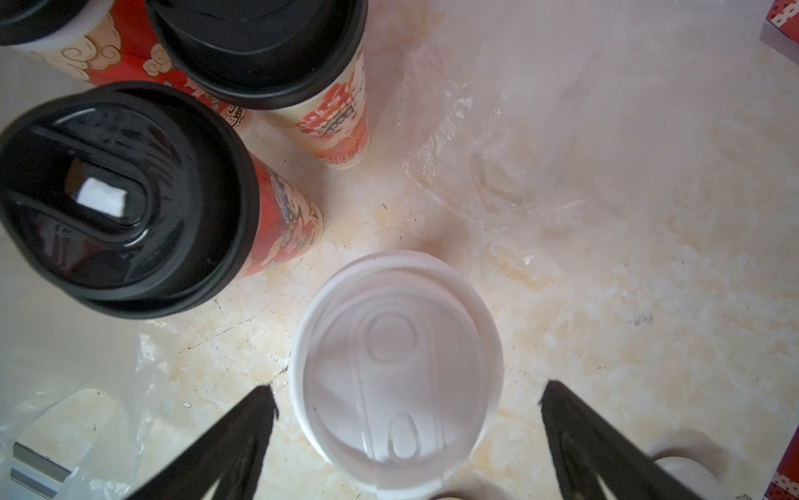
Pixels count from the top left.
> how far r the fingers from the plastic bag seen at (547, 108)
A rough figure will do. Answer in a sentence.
Right now, the plastic bag seen at (547, 108) is 0.31m from the gripper tips.
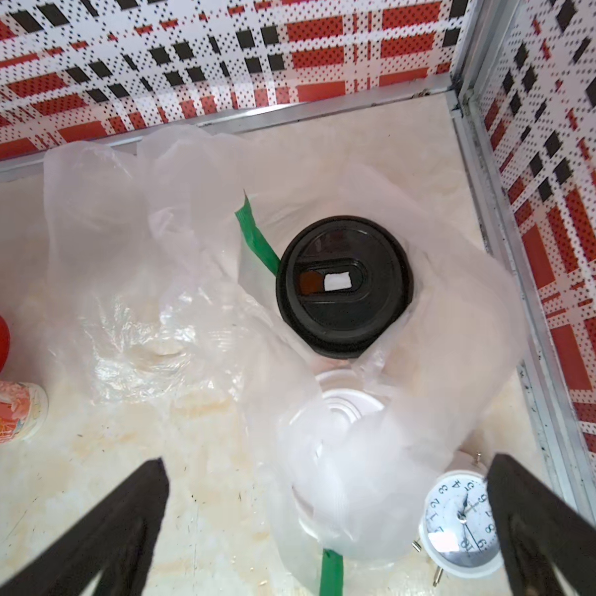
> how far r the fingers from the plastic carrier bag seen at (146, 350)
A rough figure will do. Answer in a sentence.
Right now, the plastic carrier bag seen at (146, 350) is 0.37m from the gripper tips.
